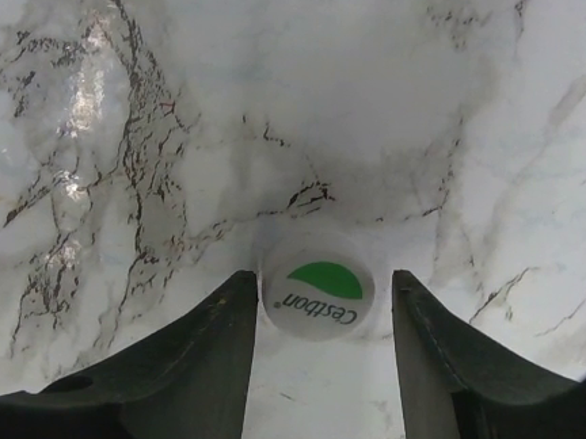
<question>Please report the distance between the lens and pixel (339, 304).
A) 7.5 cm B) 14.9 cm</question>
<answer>B) 14.9 cm</answer>
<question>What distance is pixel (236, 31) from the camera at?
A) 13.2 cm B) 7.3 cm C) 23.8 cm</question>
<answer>A) 13.2 cm</answer>
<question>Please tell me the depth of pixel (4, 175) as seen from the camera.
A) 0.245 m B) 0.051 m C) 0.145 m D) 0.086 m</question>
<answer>C) 0.145 m</answer>
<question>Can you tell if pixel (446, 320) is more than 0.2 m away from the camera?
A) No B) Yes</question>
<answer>A) No</answer>
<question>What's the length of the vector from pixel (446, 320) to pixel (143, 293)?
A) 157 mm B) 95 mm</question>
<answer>B) 95 mm</answer>
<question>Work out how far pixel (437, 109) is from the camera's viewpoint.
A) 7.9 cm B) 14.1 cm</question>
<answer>B) 14.1 cm</answer>
